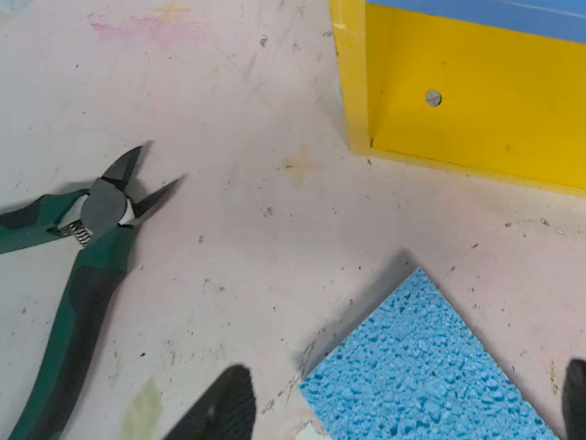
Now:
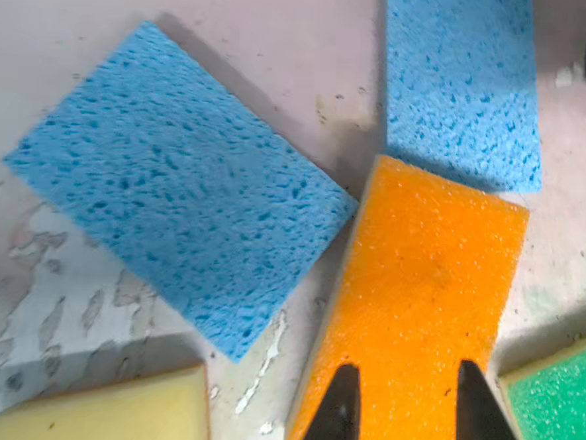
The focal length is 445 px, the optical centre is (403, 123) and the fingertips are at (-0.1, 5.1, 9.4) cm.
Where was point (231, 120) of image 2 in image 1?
[485, 379]
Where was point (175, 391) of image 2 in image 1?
out of view
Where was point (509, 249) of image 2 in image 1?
out of view
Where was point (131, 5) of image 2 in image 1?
[400, 243]
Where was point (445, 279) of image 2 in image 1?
out of view
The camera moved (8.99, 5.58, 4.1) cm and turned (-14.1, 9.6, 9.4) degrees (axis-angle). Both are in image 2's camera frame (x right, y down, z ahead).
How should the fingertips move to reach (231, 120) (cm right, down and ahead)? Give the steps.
Match in image 1: (485, 379)
Lens distortion: small
Without the rotation = (485, 379) rotated by (14.1, -9.6, -9.4) degrees = (433, 237)
Parallax in x = 433 − 231 = 202 px
Pixels from centre = 433 − 403 = 30 px
Depth = (focal length × move right − pixels from centre × move ahead) / parallax = (445 × 8.99 − 30 × 4.1) / 202 = (4000.55 − 123) / 202 = 3877.55 / 202 = 19.2 cm
Right of the camera = (x − centre x) × depth / focal length = (231 − 403) × 19.2 / 445 = -7.4 cm
Down from the camera = (y − centre y) × depth / focal length = (120 − 123) × 19.2 / 445 = -0.1 cm
Offset = (right, down, depth) − fingertips = (-7.4, -0.1, 19.2) − (-0.1, 5.1, 9.4) = (-7.3, -5.2, 9.8) cm
Would the fingertips close on that exact spot? no
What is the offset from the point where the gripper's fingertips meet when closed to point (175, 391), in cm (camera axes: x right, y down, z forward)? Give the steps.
Match in image 1: out of view, so can't triangulate
Estimated depth ≈ 16.8 cm
Right of the camera ≈ -8.6 cm
Down from the camera ≈ 9.3 cm
Offset = (right, down, depth) − fingertips = (-8.6, 9.3, 16.8) − (-0.1, 5.1, 9.4) = (-8.5, 4.2, 7.4) cm
Would the fingertips close on that exact spot? no
